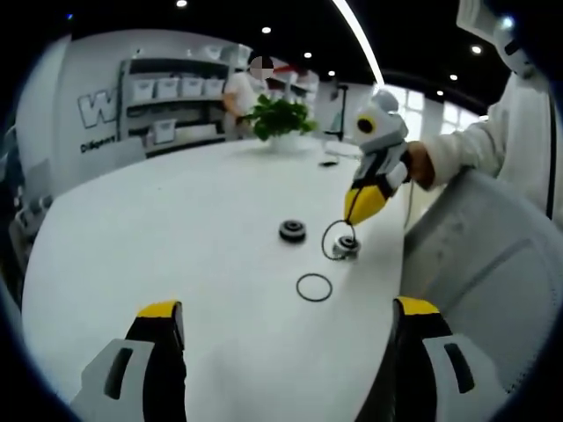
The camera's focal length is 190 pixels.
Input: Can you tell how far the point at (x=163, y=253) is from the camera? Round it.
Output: 9 in
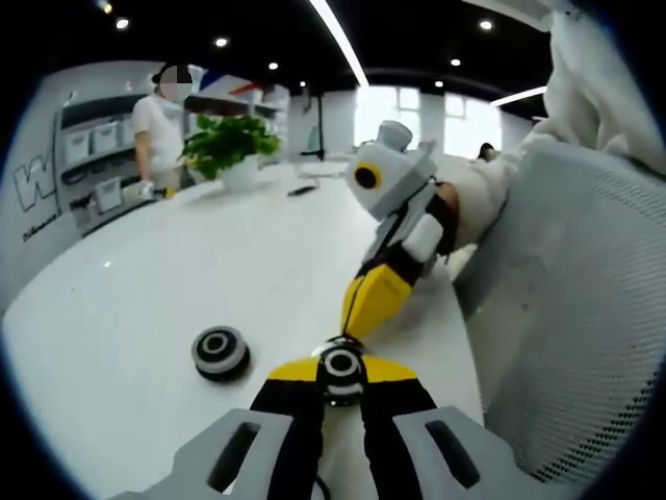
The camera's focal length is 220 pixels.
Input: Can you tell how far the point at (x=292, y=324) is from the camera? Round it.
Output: 7 in
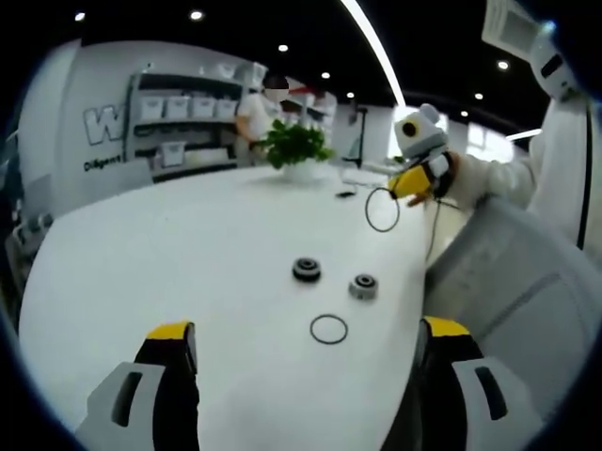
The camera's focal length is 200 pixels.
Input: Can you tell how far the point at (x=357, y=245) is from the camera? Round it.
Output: 16 in
